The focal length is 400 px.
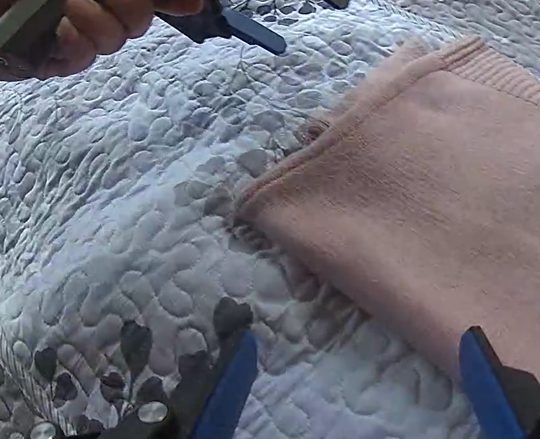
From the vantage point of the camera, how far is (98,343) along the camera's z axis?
22.3 centimetres

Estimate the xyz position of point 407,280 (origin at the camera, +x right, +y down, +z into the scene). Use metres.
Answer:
(0.079, 0.035, 0.219)

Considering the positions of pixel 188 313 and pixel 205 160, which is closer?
pixel 188 313

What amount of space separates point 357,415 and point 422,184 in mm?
152

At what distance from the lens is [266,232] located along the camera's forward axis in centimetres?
25.1

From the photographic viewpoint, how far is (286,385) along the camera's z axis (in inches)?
7.90

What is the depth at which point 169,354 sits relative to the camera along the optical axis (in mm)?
218

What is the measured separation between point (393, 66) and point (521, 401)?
0.31 meters

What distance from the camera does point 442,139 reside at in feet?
0.87

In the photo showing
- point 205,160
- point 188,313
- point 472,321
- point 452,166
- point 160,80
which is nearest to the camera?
point 472,321

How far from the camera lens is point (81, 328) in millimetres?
226

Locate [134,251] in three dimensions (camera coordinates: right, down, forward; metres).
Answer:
(-0.087, 0.019, 0.245)

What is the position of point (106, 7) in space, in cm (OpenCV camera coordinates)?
(-9.6, -11.5, 18.6)

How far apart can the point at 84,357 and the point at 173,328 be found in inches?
2.58

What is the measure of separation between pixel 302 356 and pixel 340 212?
0.09 meters

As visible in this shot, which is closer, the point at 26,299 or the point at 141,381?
the point at 141,381

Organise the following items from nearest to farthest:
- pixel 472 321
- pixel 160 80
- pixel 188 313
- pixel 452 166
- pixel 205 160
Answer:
pixel 472 321 → pixel 188 313 → pixel 452 166 → pixel 205 160 → pixel 160 80

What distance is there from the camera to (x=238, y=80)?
1.142 ft

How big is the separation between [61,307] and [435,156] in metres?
0.27

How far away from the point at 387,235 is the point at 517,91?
18.1cm

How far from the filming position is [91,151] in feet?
1.08

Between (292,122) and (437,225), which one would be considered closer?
(437,225)

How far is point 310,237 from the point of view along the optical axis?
0.24 metres
